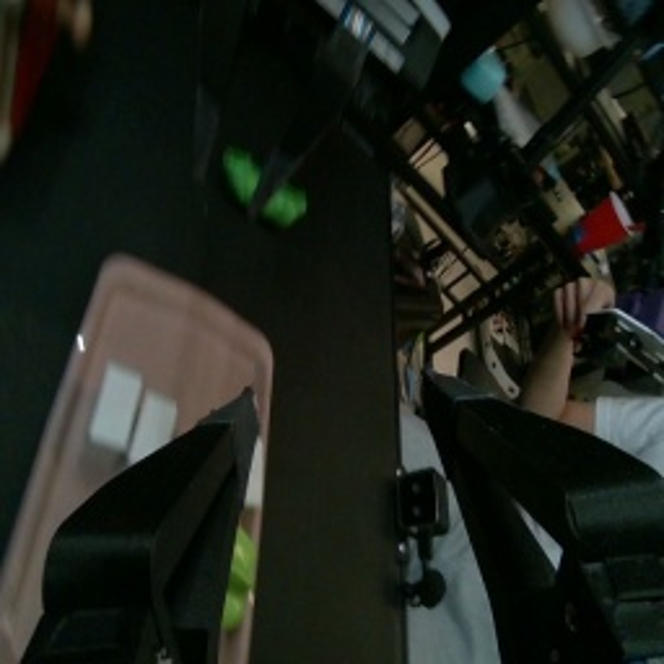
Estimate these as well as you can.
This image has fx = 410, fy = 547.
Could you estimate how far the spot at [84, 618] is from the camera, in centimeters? About 6.9cm
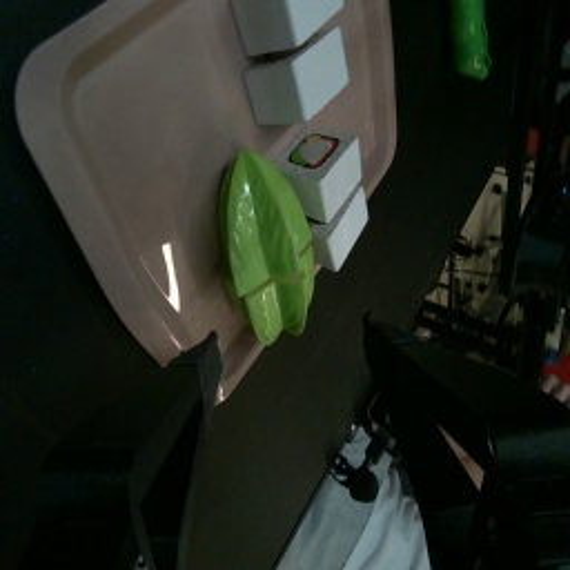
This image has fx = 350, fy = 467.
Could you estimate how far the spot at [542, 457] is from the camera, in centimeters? About 7.2cm
